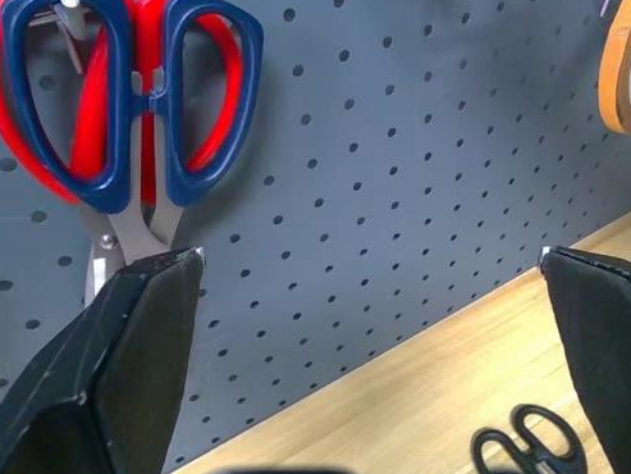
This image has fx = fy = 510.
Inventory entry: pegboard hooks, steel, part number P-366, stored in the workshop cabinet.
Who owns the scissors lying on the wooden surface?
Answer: Can't tell from the photo
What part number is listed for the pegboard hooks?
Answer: P-366
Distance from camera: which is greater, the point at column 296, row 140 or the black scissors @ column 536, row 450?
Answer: The black scissors @ column 536, row 450.
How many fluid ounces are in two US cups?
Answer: 16 fluid ounces
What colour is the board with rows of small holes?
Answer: Bluish grey
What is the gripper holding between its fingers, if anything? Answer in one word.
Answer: Nothing
